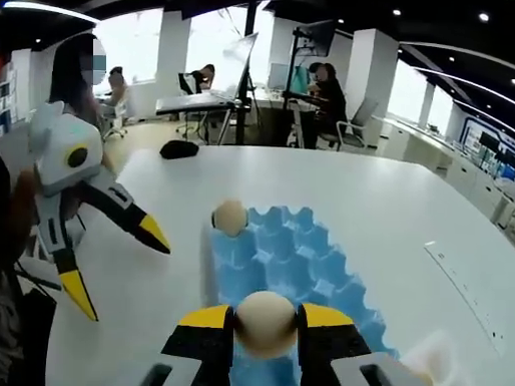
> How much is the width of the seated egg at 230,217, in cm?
roughly 4.3 cm
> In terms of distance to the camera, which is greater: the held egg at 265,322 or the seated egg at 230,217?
the seated egg
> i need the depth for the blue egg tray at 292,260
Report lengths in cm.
roughly 21.4 cm
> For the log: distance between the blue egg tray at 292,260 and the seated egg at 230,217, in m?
roughly 0.085 m
